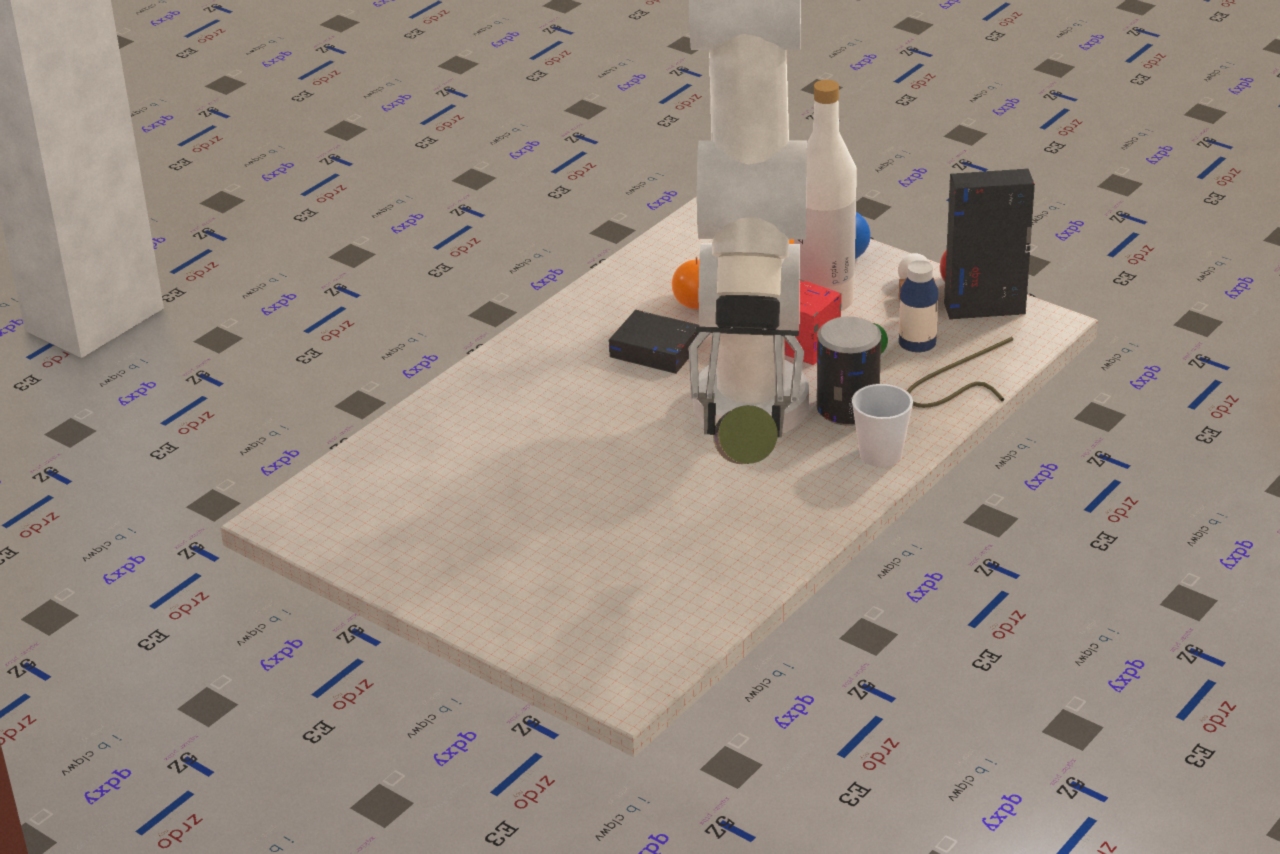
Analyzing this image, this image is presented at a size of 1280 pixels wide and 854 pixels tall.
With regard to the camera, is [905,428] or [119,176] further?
[119,176]

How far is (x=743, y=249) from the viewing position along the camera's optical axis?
8.442 feet

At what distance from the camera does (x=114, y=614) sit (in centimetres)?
380.9

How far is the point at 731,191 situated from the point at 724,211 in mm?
23

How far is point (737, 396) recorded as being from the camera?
2.886m

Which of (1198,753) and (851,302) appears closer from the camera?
(851,302)

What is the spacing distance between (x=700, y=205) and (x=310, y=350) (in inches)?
76.10

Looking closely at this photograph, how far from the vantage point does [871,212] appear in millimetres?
4712

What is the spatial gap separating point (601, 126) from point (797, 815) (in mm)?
2004

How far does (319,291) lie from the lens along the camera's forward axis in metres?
4.548

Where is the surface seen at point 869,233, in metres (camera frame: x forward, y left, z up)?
(3.176, -0.295, 0.249)

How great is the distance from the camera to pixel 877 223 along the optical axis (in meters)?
4.679

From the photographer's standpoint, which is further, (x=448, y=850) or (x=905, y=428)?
(x=448, y=850)

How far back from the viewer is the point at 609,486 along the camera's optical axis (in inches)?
111.15

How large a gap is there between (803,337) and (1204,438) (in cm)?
132.4

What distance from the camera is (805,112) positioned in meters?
5.043

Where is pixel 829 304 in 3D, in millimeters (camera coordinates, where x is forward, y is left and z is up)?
(2990, -229, 148)
